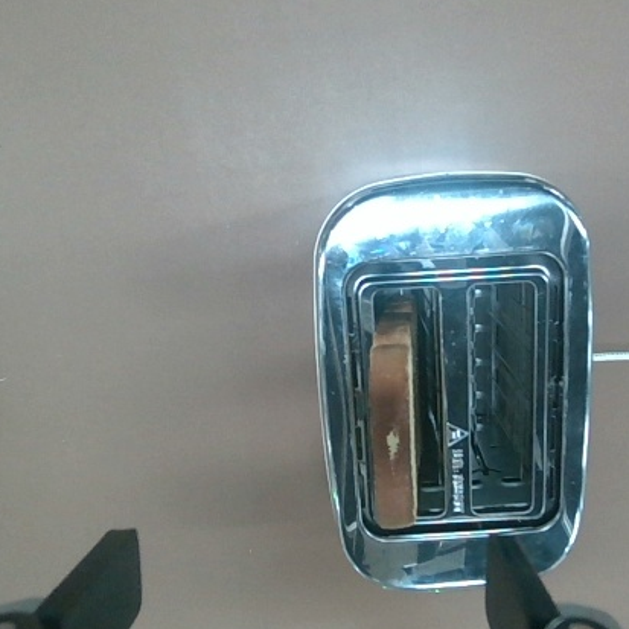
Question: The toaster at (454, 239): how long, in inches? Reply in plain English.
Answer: 9.7 in.

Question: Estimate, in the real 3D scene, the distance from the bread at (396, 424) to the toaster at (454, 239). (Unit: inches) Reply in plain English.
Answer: About 4.0 in apart.

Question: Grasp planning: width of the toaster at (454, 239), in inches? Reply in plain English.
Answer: The toaster at (454, 239): about 6.1 in.

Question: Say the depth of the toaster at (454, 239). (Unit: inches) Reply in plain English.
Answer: About 12.3 in from the camera.

